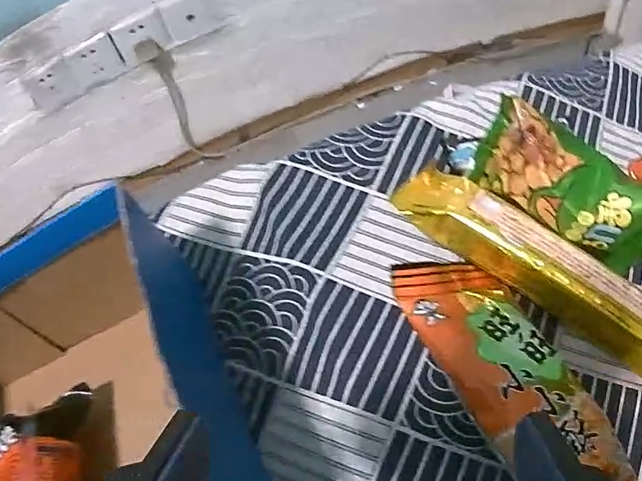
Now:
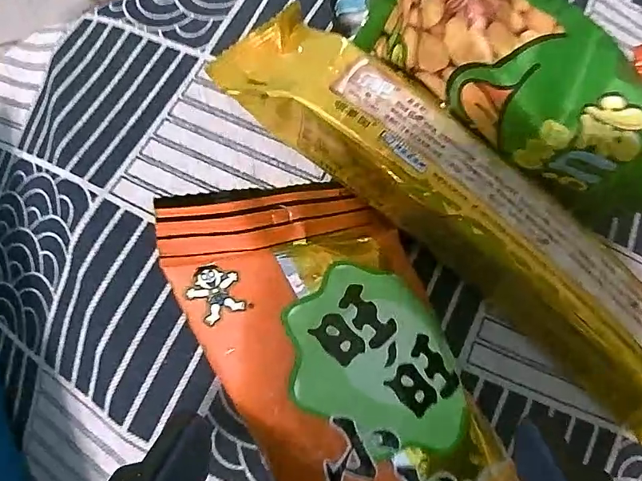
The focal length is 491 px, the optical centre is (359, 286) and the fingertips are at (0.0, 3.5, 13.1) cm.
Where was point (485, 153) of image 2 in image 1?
[551, 234]
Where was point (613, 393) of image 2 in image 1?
out of view
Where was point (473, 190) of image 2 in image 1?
[547, 254]
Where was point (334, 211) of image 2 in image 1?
[473, 277]
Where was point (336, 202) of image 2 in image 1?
[473, 272]
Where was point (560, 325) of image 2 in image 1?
[605, 327]
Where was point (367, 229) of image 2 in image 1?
[492, 285]
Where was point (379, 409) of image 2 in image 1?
[520, 360]
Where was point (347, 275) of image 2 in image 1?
[491, 303]
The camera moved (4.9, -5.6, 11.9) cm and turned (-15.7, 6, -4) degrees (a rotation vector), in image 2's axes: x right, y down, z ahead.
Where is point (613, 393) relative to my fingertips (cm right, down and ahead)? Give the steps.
Same point in image 1: out of view, so can't triangulate
Estimated depth ≈ 15.7 cm
Right of the camera ≈ 9.2 cm
Down from the camera ≈ 3.9 cm
From the fingertips = (right, down, depth) - fingertips = (9.2, 3.9, 15.7) - (0.0, 3.5, 13.1) = (9.2, 0.4, 2.6) cm
Between the fingers? no
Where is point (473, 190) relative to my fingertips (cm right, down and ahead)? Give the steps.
Same point in image 1: (547, 254)
Lens distortion: small
With the camera's turn undone = (547, 254) rotated by (15.7, -6, 4) degrees = (505, 129)
Shift in y = 129 - 190 = -61 px
Pixels from centre = 129 - 286 = -157 px
Depth = (focal length · move down - pixels from centre · move ahead) / shift = (491 · (-5.6) - (-157) · 11.9) / (-61) = (-2749.6 - (-1868.3)) / (-61) = -881.3 / (-61) = 14.4 cm
Right of the camera = (x - centre x) · depth / focal length = (473 - 359) · 14.4 / 491 = 3.3 cm
Down from the camera = (y - centre y) · depth / focal length = (190 - 286) · 14.4 / 491 = -2.8 cm
From the fingertips = (right, down, depth) - fingertips = (3.3, -2.8, 14.4) - (0.0, 3.5, 13.1) = (3.3, -6.3, 1.3) cm
Between the fingers? no
